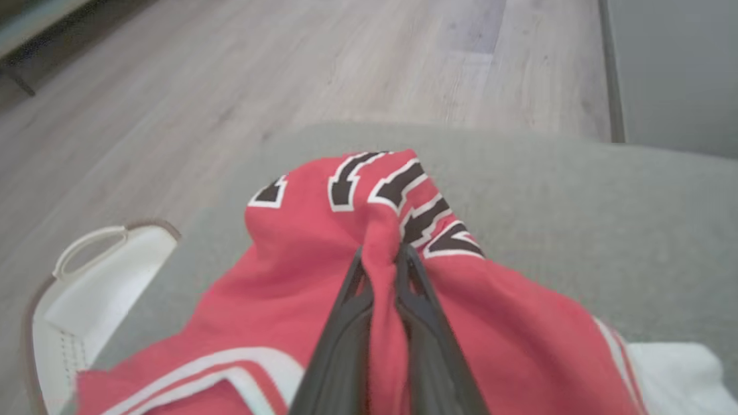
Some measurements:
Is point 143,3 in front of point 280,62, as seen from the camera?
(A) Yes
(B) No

(B)

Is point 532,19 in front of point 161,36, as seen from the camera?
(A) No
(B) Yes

(B)

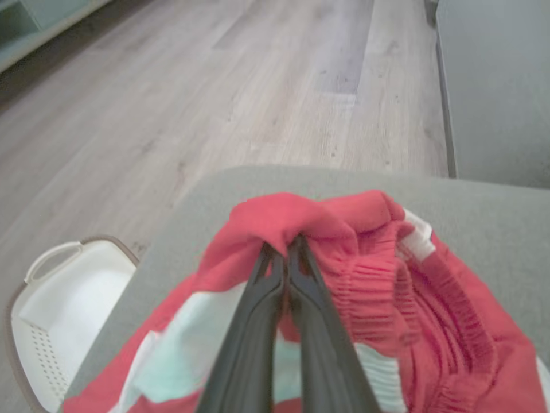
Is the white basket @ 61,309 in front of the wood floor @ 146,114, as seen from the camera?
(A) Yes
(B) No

(A)

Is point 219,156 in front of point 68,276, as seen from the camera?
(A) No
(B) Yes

(A)

